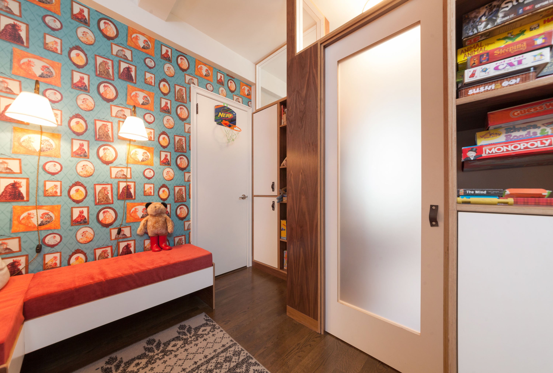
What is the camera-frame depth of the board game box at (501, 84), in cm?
81.9
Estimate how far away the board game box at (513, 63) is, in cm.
79.2
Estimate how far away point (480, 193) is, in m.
0.859
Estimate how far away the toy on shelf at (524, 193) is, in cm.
77.6
